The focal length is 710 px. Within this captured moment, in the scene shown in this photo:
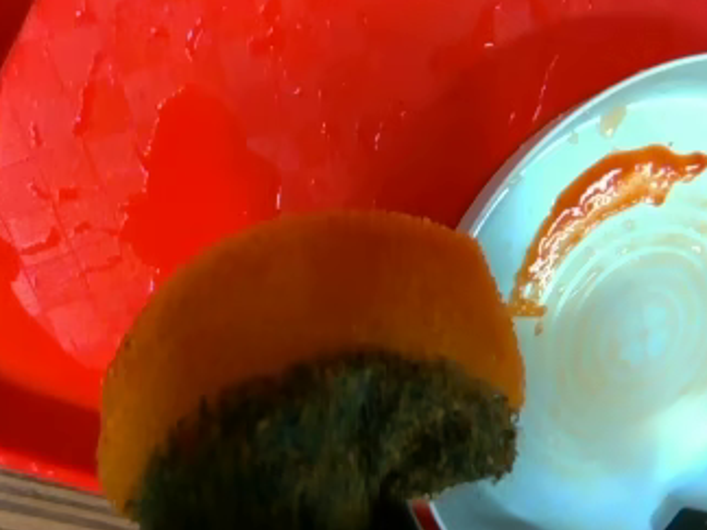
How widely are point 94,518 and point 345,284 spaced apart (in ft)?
0.516

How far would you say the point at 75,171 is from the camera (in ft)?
0.549

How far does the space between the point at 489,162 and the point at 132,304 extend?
10.7cm

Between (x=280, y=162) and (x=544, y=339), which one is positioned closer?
(x=280, y=162)

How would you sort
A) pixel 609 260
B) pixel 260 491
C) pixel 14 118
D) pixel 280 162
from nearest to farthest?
pixel 260 491 → pixel 14 118 → pixel 280 162 → pixel 609 260

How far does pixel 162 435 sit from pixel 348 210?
0.410ft

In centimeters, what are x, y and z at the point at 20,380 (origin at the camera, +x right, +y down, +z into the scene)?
(-8.5, 3.0, 17.9)

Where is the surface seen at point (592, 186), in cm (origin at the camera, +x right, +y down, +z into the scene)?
(7.2, -2.4, 21.6)

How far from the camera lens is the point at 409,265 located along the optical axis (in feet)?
0.278

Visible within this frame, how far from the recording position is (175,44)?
0.166 metres

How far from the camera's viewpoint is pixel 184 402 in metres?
0.075

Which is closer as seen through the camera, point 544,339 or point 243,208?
point 243,208

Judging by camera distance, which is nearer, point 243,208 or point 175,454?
point 175,454

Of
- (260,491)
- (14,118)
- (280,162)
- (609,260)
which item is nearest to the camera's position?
(260,491)

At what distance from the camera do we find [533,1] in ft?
0.637

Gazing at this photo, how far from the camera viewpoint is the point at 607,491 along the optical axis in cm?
25.9

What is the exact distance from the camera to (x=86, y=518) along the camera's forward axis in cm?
20.0

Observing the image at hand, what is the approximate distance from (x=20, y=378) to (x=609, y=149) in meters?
0.177

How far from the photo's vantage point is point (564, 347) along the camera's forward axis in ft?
0.761

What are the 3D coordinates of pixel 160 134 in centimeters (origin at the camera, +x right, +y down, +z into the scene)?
(-4.8, -3.2, 17.1)

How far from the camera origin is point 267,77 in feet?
0.578

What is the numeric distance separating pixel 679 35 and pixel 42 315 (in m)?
0.198
